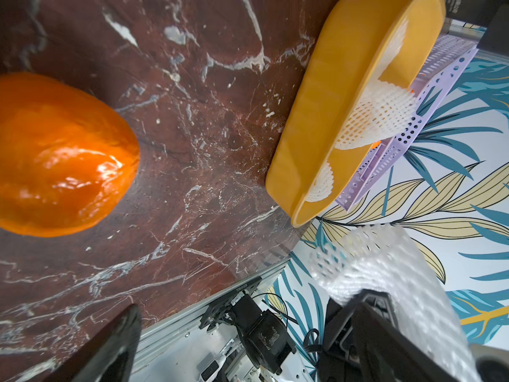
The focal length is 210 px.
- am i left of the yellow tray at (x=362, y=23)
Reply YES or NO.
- YES
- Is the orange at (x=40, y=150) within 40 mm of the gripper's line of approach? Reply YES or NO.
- NO
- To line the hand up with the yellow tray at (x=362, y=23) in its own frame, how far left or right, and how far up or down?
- 9.1 cm right, then 12.2 cm up
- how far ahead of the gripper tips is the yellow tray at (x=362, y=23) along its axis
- approx. 14.1 cm
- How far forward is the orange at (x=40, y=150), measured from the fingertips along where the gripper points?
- approx. 1.0 cm
